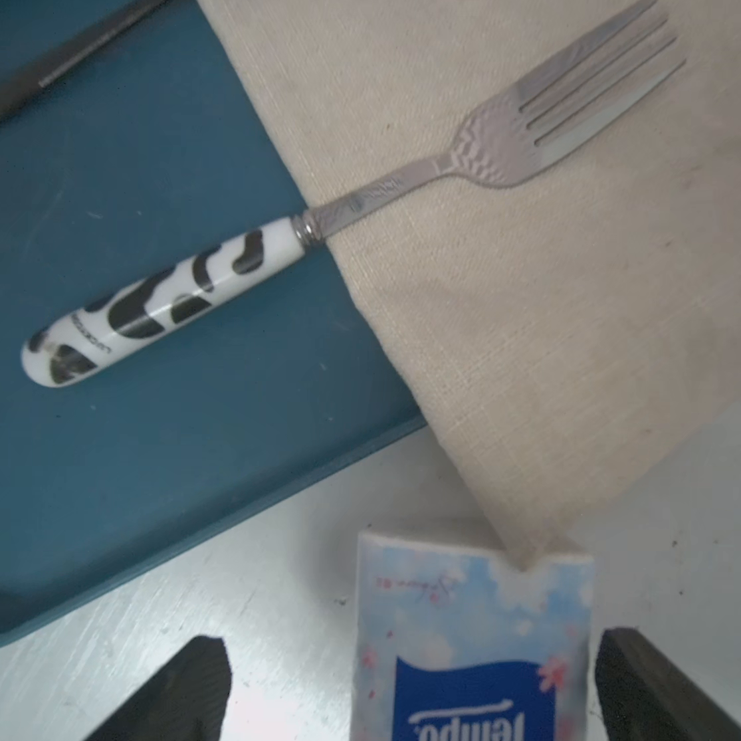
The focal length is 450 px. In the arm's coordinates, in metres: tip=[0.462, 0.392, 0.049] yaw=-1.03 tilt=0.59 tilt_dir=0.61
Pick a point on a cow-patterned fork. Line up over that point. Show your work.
Cow-patterned fork: at (163, 308)
Spot straight below the gripper: (397, 601)
Offset right in the picture ≈ -0.064 m
Offset up in the picture ≈ 0.074 m
Picture right, in the arm's axes = (cos(yaw), sin(yaw)) = (cos(-1.03), sin(-1.03)) = (0.515, -0.857)
Picture up, in the arm's axes = (-sin(yaw), cos(yaw)) = (0.857, 0.515)
Move = offset right · picture right + offset up · picture up = -0.064 · (0.515, -0.857) + 0.074 · (0.857, 0.515) = (0.030, 0.093) m
Goal = tip + move = (0.462, 0.392) + (0.030, 0.093) = (0.492, 0.485) m
Length of the move = √(0.030² + 0.093²) = 0.098 m
Lined up already (within 0.02 m)? 0.098 ≥ 0.02, so no
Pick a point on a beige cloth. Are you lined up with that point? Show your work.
Beige cloth: at (610, 253)
Spot straight below the gripper: (397, 601)
Offset right in the picture ≈ 0.056 m
Offset up in the picture ≈ 0.088 m
Picture right, in the arm's axes = (cos(yaw), sin(yaw)) = (cos(-1.03), sin(-1.03)) = (0.515, -0.857)
Picture up, in the arm's axes = (-sin(yaw), cos(yaw)) = (0.857, 0.515)
Move = offset right · picture right + offset up · picture up = 0.056 · (0.515, -0.857) + 0.088 · (0.857, 0.515) = (0.104, -0.003) m
Goal = tip + move = (0.462, 0.392) + (0.104, -0.003) = (0.566, 0.389) m
Length of the move = √(0.104² + (-0.003)²) = 0.104 m
Lined up (within 0.02 m)? 0.104 ≥ 0.02, so no
